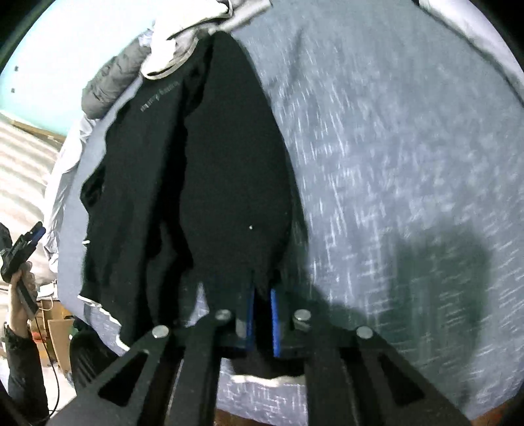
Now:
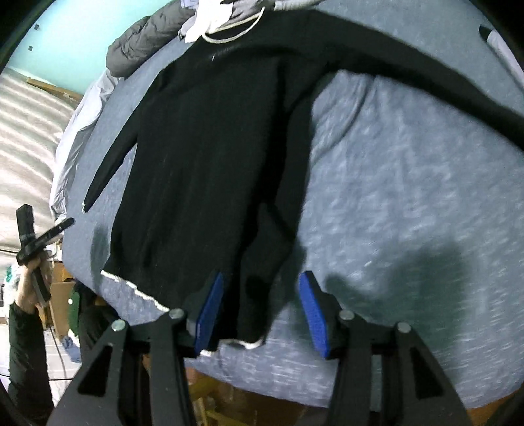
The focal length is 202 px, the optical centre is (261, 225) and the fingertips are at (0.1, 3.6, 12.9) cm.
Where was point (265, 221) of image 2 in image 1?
[164, 236]
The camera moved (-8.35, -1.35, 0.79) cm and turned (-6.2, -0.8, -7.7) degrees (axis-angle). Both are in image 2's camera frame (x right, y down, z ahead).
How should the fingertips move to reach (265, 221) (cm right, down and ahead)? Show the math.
Same point in image 1: (164, 236)
Lens distortion: too large to triangulate
Estimated depth: about 16.4 cm
Right of the camera = (x - centre x) * depth / focal length = (265 - 261) * 16.4 / 202 = 0.3 cm
Down from the camera = (y - centre y) * depth / focal length = (221 - 225) * 16.4 / 202 = -0.3 cm
Offset = (right, down, depth) - fingertips = (0.3, -0.3, 16.4) - (0.1, 3.6, 12.9) = (0.2, -3.9, 3.5) cm
Is that point where the fingertips would close? no
